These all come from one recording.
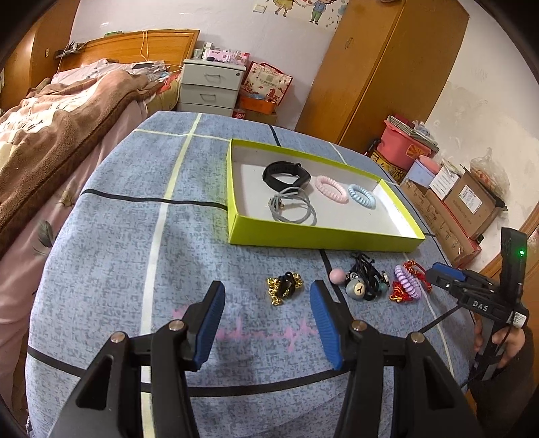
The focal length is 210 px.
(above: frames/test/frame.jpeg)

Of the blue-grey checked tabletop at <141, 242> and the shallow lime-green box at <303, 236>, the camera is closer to the blue-grey checked tabletop.
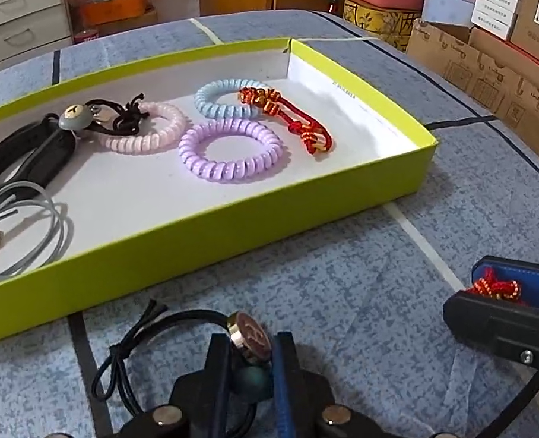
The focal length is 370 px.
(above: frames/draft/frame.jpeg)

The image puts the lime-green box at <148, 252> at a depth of 12.0 cm.
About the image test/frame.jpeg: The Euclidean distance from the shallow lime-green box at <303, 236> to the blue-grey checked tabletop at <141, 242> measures 13.7 cm.
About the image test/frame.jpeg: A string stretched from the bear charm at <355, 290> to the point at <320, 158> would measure 20.6 cm.
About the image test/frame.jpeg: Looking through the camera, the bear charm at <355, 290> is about 16.9 cm away.
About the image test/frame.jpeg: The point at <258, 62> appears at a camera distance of 127.7 cm.
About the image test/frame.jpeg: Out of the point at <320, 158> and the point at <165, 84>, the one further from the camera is the point at <165, 84>.
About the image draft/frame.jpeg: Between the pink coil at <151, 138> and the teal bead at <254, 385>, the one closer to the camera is the teal bead.
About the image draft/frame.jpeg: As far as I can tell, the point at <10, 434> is 8.8 cm from the camera.
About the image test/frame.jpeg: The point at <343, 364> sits 6.1 cm from the camera.
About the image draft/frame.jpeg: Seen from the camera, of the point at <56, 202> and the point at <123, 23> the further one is the point at <123, 23>.
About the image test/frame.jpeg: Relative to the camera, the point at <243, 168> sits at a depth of 26.5 cm.
